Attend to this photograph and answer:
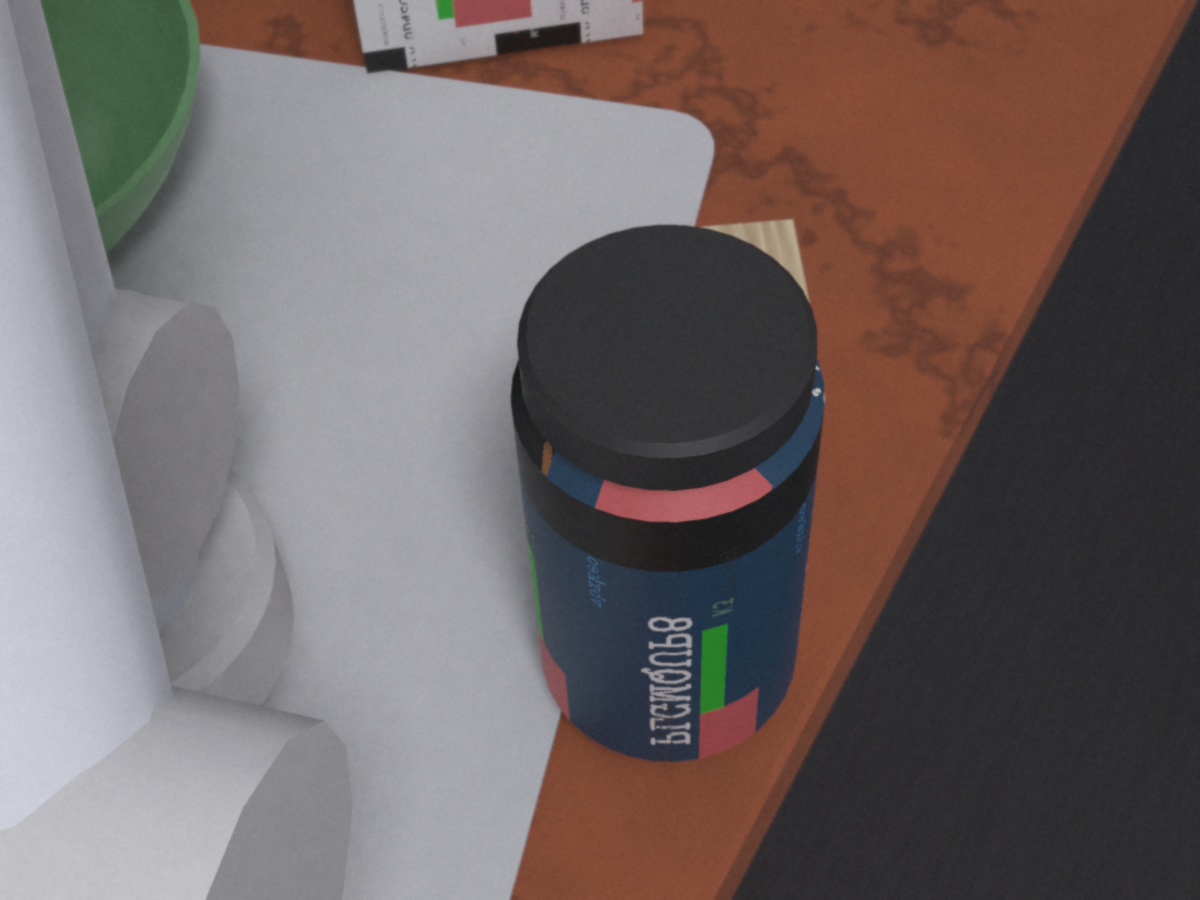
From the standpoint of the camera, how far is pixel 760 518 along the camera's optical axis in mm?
369

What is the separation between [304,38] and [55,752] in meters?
0.421

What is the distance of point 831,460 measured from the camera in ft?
1.661

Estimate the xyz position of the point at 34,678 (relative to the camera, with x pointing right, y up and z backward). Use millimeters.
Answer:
(-71, -29, -230)

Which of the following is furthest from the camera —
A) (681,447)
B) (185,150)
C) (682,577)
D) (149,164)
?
(185,150)

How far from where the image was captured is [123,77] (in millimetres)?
574

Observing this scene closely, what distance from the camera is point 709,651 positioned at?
404 millimetres

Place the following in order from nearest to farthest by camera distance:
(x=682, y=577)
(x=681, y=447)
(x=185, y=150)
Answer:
(x=681, y=447) → (x=682, y=577) → (x=185, y=150)

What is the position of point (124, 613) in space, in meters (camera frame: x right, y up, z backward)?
(-0.063, -0.022, -0.242)

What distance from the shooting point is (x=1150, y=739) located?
132.7cm

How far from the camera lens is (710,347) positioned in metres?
0.359

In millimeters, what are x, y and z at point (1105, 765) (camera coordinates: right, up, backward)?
(363, -227, -1316)

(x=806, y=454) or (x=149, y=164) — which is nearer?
(x=806, y=454)

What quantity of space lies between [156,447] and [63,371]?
15.3cm

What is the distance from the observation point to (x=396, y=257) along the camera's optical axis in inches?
21.76

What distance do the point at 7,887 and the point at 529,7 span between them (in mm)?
414

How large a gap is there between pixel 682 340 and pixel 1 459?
16.5 centimetres

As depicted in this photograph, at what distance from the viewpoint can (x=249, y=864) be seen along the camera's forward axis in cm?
23.9

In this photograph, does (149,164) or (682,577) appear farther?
(149,164)

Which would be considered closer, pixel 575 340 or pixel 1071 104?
pixel 575 340

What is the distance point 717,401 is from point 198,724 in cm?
13.9

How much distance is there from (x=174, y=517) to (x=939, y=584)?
1.073m

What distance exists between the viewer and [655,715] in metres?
0.427
